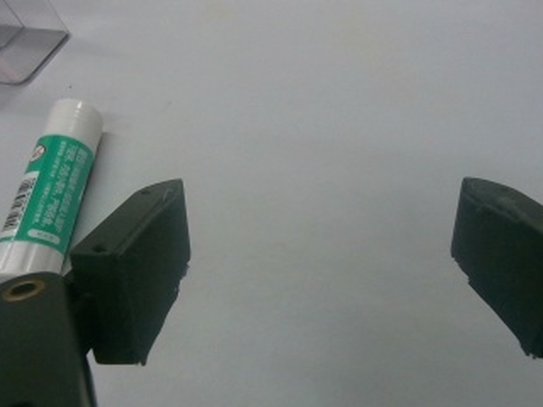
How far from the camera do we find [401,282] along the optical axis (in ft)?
0.479

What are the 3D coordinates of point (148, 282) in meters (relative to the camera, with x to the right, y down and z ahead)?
(-0.025, 0.016, 0.078)

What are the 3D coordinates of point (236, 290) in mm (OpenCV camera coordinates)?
(-14, 36, 155)

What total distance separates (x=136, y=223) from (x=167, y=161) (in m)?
0.127

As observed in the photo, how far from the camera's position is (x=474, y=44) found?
215 millimetres

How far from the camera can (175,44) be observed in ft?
0.834

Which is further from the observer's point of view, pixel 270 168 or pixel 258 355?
pixel 270 168

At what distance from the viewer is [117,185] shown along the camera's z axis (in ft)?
0.637

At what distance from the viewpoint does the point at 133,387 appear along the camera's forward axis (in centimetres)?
14.1

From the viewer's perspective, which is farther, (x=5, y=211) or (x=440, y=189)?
(x=5, y=211)

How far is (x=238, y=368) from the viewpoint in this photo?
0.454 ft

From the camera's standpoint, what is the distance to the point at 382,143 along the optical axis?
185mm

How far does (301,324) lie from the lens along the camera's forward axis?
143 mm

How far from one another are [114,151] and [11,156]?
0.203 ft

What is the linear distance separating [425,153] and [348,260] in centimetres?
6.9

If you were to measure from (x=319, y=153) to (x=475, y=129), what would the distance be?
0.265 ft

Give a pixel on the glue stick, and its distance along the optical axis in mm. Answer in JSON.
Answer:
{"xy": [44, 190], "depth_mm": 167}

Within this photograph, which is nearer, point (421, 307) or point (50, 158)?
point (421, 307)
